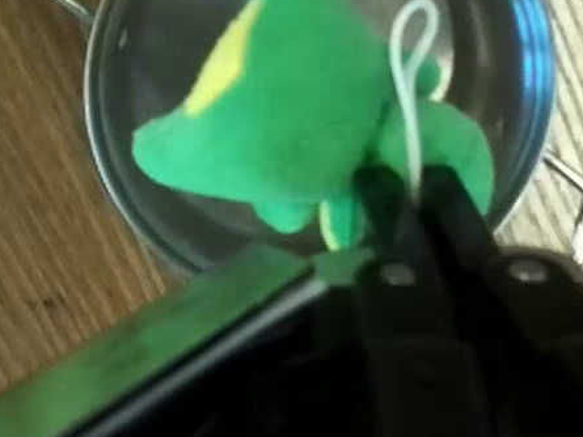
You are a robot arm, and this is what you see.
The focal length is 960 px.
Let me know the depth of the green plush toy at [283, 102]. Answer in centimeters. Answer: 16.4
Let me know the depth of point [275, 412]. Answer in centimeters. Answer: 11.3
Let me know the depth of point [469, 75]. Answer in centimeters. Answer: 23.5
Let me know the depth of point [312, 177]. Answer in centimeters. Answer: 16.9
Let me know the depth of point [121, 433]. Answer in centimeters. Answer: 9.5
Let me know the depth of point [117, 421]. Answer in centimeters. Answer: 9.4
